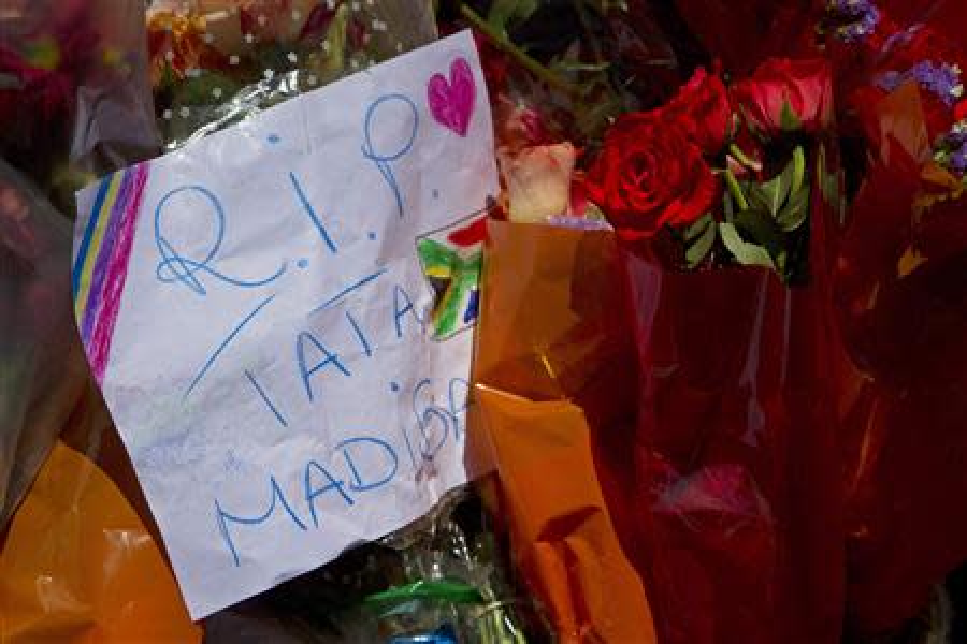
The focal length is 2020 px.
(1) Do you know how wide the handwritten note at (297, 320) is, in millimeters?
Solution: 210
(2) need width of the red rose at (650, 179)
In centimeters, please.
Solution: 6.2
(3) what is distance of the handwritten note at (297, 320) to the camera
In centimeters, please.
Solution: 101.6
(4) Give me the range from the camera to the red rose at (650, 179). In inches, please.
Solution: 38.8
